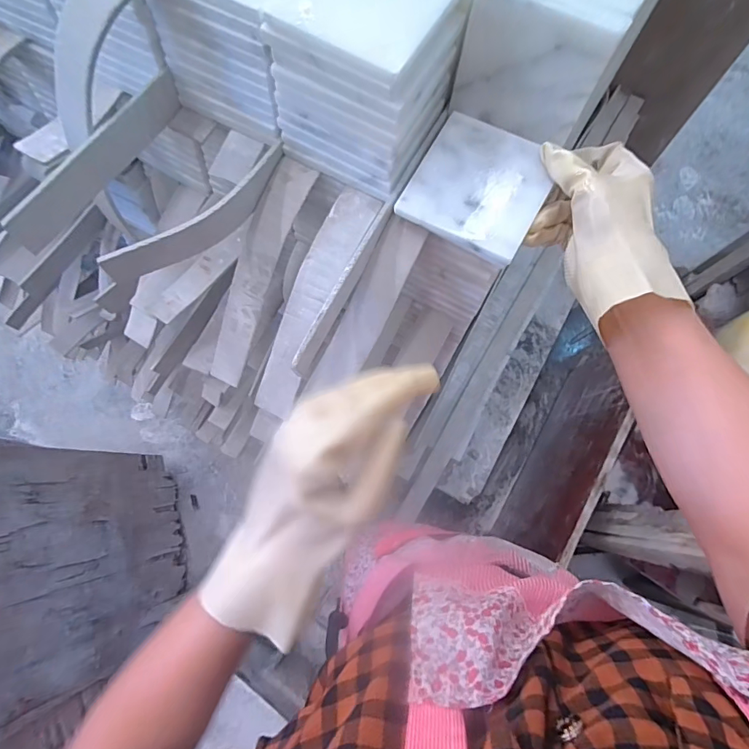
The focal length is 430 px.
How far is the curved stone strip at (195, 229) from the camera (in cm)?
34.4
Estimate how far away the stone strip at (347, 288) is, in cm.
33.4
